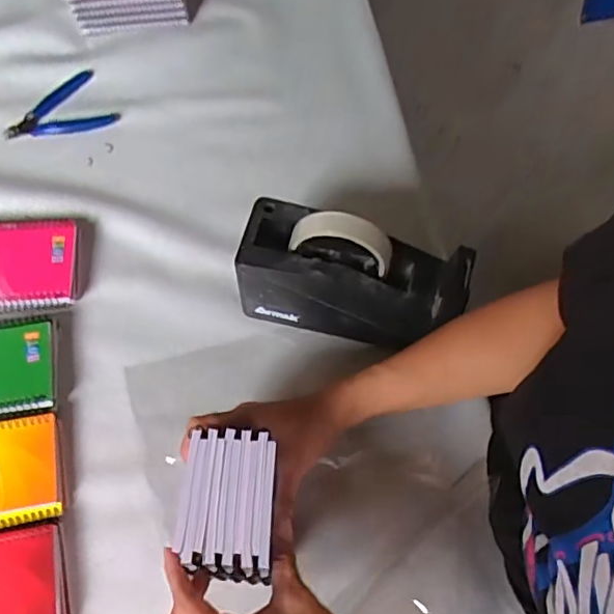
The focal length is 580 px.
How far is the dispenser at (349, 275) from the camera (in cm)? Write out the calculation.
Edge pixels: (237, 251), (466, 305)
Physical span ≈ 21.1 cm
Apparent span = √((466 − 237)² + (305 − 251)²) = 235 px
Distance from the camera = focal length × physical span / apparent span = 580 × 21.1 / 235 = 52.1 cm
